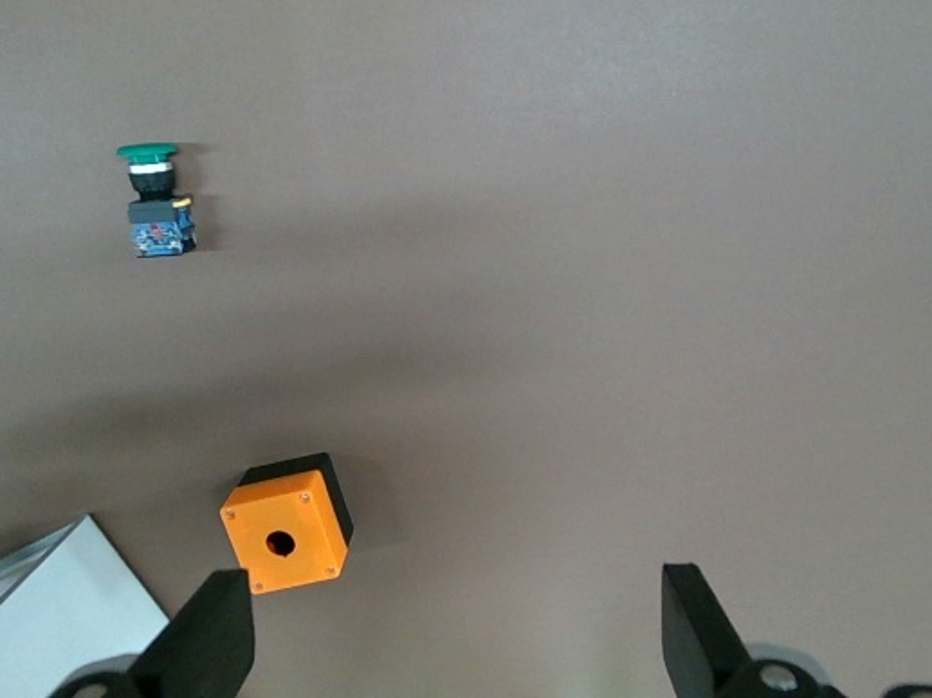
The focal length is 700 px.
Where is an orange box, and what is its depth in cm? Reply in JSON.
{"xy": [289, 527], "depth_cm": 51.9}
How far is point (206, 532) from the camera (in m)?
0.588
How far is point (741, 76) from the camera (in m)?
0.497
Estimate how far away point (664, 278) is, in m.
0.537
